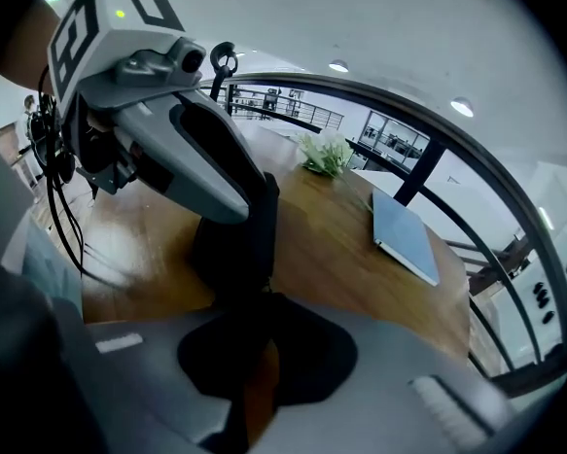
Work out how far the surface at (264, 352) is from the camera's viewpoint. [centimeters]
Looks like 9.9cm.

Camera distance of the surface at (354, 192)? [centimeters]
The depth is 31.7cm.

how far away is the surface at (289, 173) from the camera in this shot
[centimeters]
It's about 30.6cm away.

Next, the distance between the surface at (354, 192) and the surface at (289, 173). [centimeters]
Somewhere around 15.5cm.

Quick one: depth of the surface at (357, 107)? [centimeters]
431.1cm or so.

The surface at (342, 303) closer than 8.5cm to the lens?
no

